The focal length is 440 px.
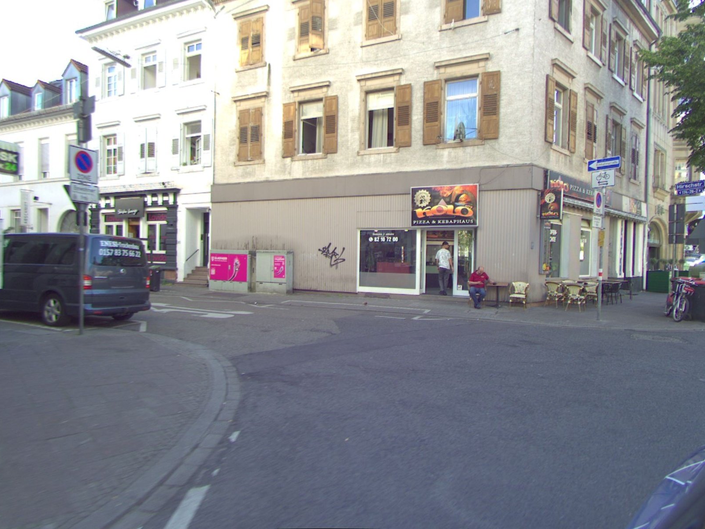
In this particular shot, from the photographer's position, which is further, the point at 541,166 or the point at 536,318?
the point at 541,166

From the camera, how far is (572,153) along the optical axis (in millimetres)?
15679

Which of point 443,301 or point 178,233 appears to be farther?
point 178,233

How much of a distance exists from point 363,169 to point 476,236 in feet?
14.9

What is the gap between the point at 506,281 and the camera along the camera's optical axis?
13.9 meters

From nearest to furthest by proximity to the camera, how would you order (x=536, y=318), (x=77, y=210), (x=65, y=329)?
(x=65, y=329) → (x=536, y=318) → (x=77, y=210)

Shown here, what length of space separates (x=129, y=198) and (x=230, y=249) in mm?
7150

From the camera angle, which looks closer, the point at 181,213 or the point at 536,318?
the point at 536,318

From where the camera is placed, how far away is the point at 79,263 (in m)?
8.24

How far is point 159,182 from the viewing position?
19846mm

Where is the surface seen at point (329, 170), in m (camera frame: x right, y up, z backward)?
(-0.89, 3.39, -16.36)

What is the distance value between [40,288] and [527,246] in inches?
527

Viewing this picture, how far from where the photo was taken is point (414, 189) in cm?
1487

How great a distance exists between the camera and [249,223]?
1778 centimetres

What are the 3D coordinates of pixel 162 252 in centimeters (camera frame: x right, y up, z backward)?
(-901, 56, -2019)

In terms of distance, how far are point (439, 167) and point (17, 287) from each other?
12.1m

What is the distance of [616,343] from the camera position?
8292 millimetres

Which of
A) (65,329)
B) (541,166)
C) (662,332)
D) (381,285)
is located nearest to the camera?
(65,329)

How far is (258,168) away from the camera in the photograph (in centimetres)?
1761

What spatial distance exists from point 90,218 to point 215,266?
9.19 metres

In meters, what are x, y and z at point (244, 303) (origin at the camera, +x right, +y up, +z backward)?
(-3.48, -1.19, -13.88)

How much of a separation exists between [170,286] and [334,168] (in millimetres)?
8600

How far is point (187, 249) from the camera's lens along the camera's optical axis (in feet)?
64.6
